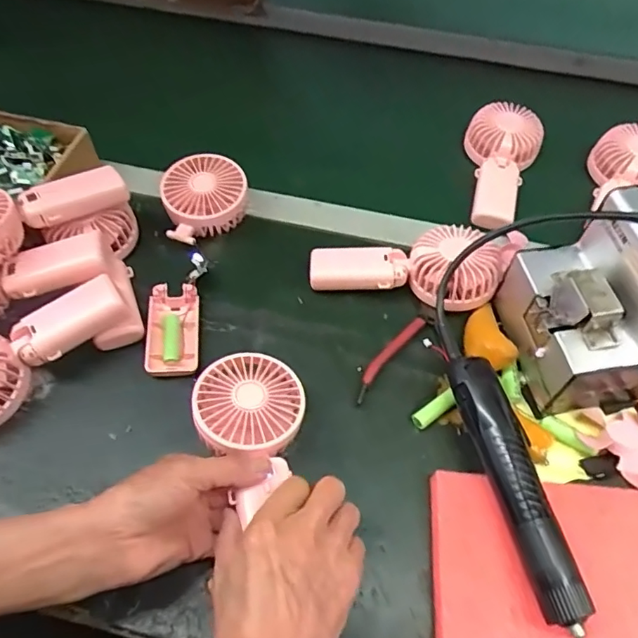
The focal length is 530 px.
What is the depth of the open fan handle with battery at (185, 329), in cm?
50.7
